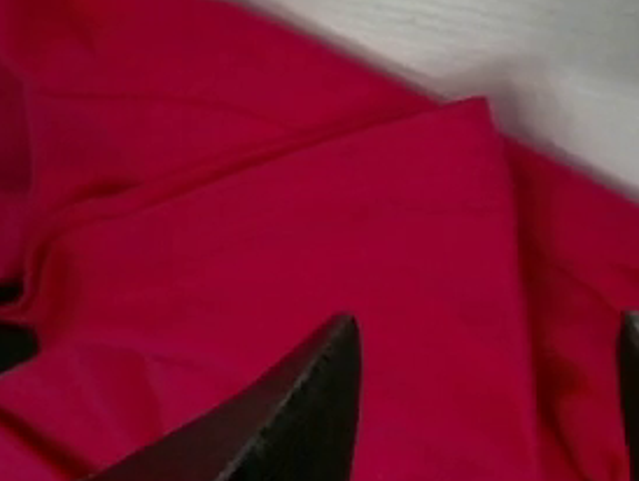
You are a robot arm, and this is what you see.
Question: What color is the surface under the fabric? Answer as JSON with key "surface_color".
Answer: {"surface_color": "white"}

Question: Camera-to-point at (262, 248) range? Give it in inches. Leave out the unit.
Answer: 9.7

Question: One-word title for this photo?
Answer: Fabric

Question: distance camera the point at (411, 232)
Give it in inches. Leave out the unit.
Answer: 8.9

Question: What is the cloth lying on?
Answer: The cloth is lying on a pale, flat surface.

